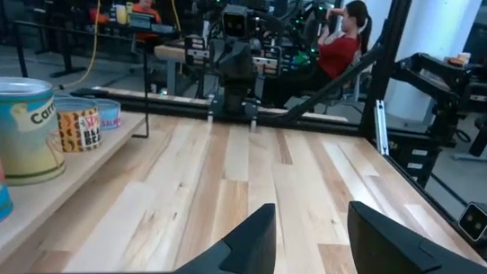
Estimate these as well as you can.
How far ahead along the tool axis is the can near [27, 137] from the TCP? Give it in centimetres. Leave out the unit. 19.0
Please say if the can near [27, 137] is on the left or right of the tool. left
